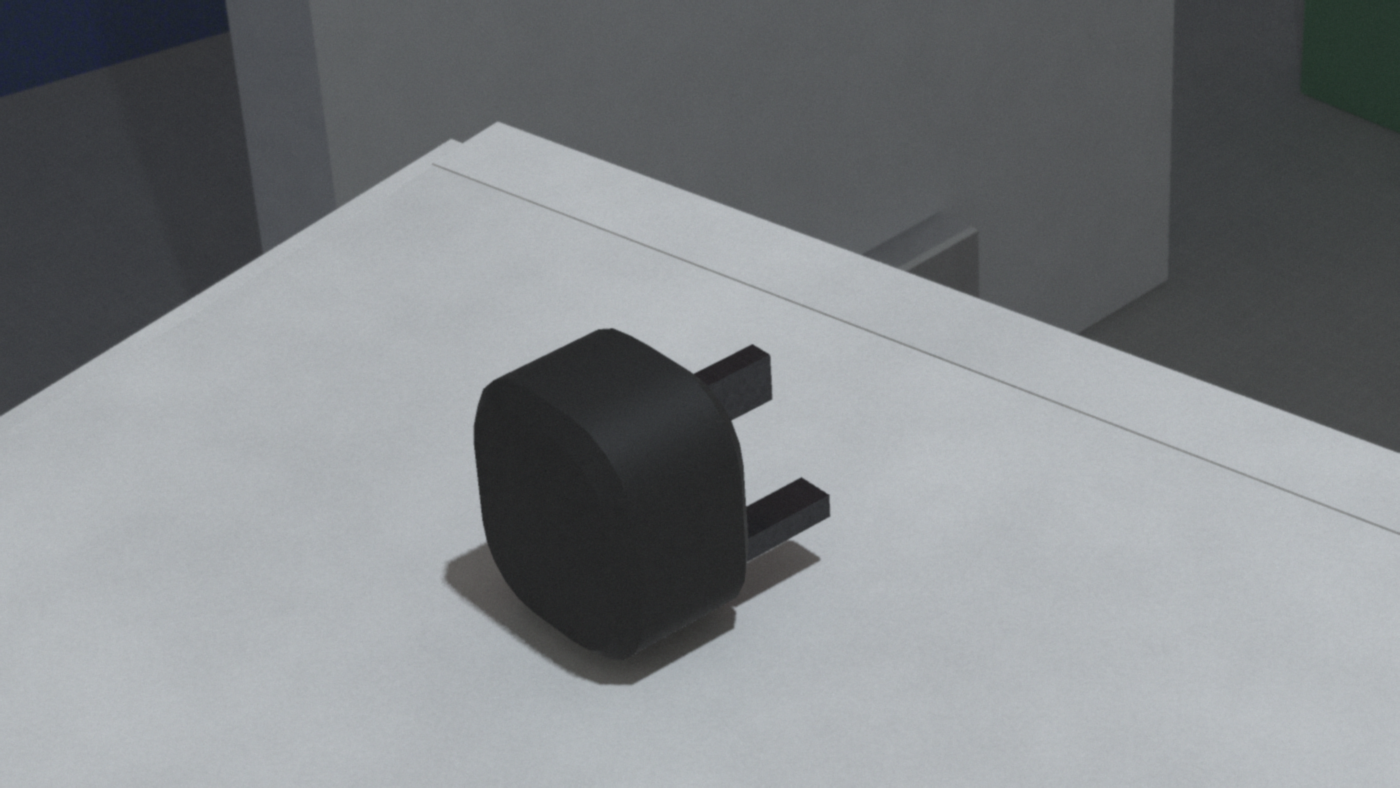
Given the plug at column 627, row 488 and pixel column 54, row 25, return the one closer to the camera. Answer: the plug at column 627, row 488
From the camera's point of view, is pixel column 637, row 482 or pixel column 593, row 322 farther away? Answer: pixel column 593, row 322
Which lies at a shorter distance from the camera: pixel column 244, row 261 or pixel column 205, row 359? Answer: pixel column 205, row 359
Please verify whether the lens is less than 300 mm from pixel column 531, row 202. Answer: no
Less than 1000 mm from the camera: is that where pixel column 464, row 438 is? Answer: yes
